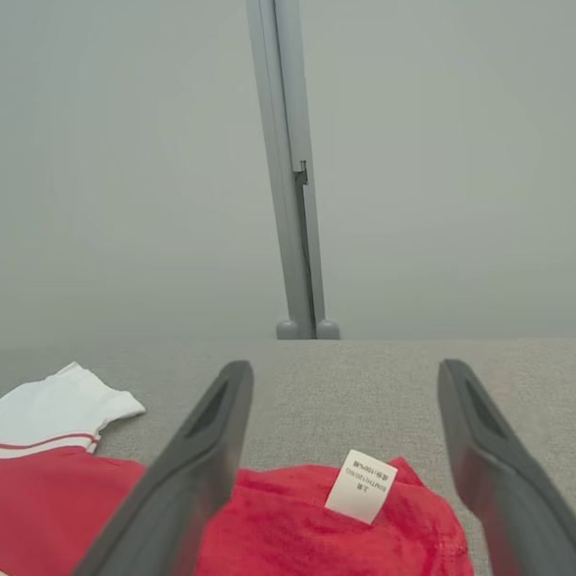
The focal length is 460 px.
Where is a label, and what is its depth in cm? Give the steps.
Location: (362, 486)
Opposite edges: (349, 516), (374, 458)
Size in the image = sqrt((374 - 349)**2 + (516 - 458)**2) = 63 px
True size ~ 3.0 cm
Depth = focal length * true size / size in the image = 460 * 3.0 / 63 = 21.9 cm
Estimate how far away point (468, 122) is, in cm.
63.6
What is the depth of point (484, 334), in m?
0.766
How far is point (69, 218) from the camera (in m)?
0.768
